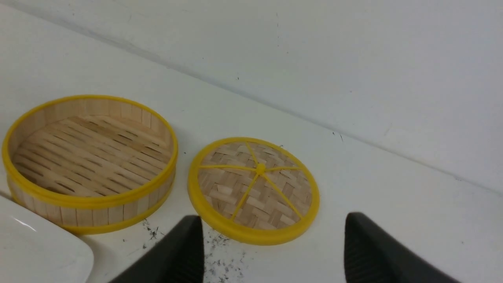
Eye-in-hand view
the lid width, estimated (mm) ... 213
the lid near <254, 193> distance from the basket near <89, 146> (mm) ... 256
